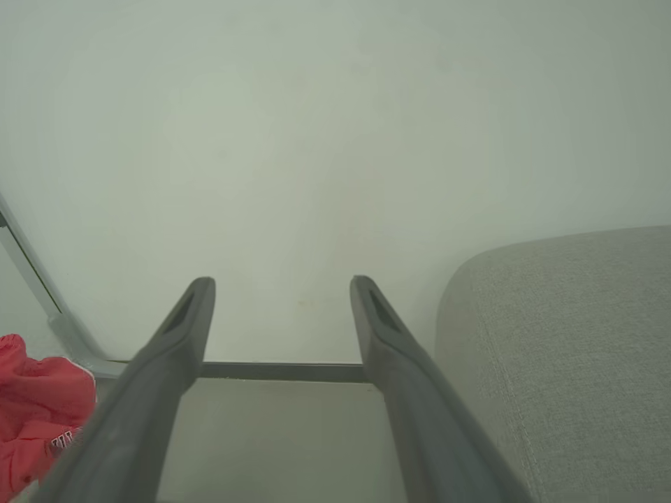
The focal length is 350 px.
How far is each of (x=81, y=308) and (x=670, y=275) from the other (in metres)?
1.040

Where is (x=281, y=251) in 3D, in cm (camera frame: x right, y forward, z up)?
(-9.8, 61.4, 0.0)

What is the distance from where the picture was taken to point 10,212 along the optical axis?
2.201 feet

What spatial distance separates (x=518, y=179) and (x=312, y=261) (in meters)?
0.332

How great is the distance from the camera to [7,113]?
0.570 metres

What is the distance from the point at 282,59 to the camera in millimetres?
478

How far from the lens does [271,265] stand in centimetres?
63.0

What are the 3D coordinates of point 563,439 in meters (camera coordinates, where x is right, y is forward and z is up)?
(0.157, 0.236, -0.129)

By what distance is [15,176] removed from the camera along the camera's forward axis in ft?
2.067

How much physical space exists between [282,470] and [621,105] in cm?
72.6

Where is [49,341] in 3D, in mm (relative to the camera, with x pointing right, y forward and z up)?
(-683, 722, -214)

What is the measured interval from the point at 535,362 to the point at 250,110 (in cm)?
47.7

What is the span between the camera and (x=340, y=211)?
563 millimetres

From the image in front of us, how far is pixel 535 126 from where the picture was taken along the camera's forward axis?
0.472 metres

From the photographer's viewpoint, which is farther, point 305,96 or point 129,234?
point 129,234

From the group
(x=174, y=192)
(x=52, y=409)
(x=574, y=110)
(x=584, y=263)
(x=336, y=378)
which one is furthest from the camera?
(x=336, y=378)

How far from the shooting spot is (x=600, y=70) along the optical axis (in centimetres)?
43.6

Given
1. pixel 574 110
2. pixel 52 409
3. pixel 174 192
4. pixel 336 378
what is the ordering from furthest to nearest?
1. pixel 336 378
2. pixel 174 192
3. pixel 574 110
4. pixel 52 409

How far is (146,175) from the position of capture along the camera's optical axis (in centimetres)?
58.7

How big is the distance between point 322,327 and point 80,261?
1.841ft

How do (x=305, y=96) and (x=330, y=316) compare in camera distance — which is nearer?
(x=305, y=96)

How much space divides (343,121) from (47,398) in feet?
1.622

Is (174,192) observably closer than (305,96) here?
No
